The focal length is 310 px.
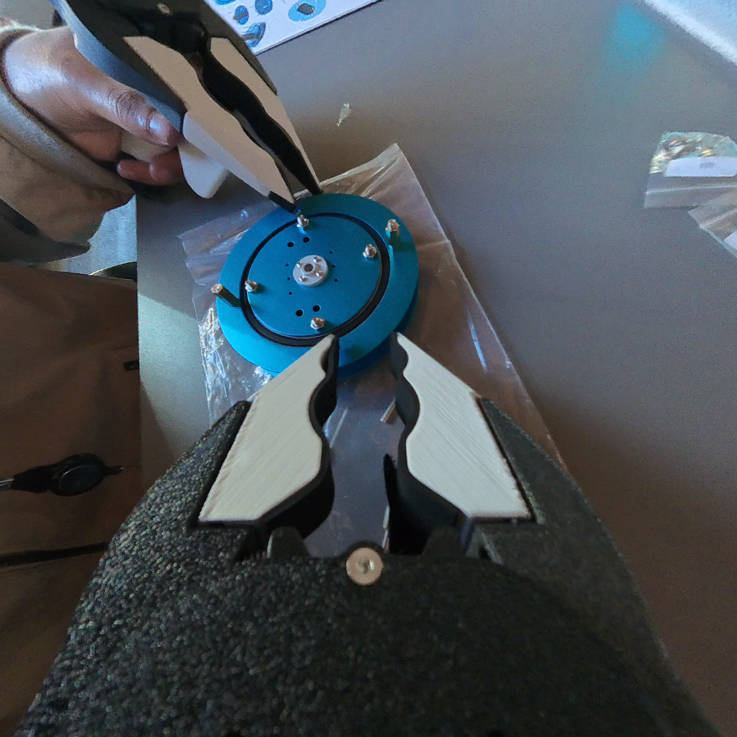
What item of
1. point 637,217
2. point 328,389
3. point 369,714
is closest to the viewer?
point 369,714

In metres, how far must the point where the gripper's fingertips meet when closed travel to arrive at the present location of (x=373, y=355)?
0.01

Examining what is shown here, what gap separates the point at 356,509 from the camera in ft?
0.51

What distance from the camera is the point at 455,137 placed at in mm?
227

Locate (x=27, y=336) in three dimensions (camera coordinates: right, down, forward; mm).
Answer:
(-260, -24, 236)

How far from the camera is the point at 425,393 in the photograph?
0.314ft

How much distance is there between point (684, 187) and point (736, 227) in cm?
3.4

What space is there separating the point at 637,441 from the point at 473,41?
328 mm

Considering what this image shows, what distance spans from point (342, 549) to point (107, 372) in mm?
255

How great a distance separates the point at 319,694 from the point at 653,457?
0.17 meters

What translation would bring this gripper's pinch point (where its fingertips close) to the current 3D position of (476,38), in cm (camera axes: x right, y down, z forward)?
(9.1, -25.9, 10.5)

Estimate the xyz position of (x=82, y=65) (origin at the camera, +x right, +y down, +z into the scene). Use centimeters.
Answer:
(-15.9, -16.9, 17.2)

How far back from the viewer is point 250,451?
0.08m

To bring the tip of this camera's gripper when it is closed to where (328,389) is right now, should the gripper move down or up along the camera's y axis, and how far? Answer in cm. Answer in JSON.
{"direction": "down", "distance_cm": 2.2}

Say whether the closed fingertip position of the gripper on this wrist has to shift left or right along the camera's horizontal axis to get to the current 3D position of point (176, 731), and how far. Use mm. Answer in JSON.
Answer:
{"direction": "left", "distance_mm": 22}

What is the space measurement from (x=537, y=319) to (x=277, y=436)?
0.511 ft

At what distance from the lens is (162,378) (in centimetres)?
20.5

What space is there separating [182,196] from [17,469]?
0.23 metres

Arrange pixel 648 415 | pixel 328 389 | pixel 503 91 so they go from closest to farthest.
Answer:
1. pixel 328 389
2. pixel 648 415
3. pixel 503 91

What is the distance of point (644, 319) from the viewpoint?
0.16m

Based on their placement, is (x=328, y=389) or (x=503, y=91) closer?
(x=328, y=389)

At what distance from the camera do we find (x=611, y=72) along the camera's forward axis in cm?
21.9

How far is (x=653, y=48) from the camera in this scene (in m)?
0.22

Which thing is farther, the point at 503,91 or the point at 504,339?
the point at 503,91

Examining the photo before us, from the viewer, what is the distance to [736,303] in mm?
156

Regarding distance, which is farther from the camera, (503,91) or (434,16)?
(434,16)

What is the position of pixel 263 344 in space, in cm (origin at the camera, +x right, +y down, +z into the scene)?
(-5.8, -1.3, 16.9)
